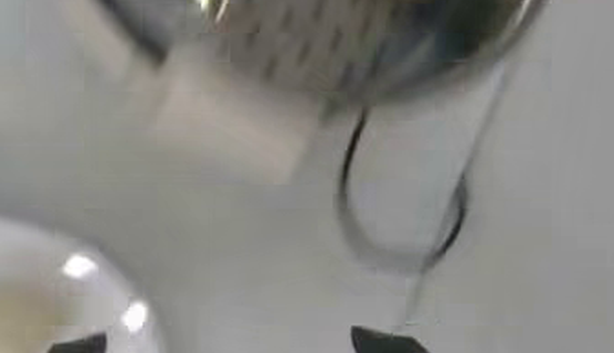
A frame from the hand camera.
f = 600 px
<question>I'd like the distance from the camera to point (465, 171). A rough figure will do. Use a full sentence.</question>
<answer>From the viewpoint of this photo, point (465, 171) is 63 centimeters away.</answer>
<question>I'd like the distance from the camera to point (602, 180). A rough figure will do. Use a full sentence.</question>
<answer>From the viewpoint of this photo, point (602, 180) is 68 centimeters away.</answer>
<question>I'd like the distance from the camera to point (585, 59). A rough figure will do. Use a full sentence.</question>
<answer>From the viewpoint of this photo, point (585, 59) is 66 centimeters away.</answer>
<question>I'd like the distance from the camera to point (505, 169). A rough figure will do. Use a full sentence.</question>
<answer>From the viewpoint of this photo, point (505, 169) is 63 centimeters away.</answer>
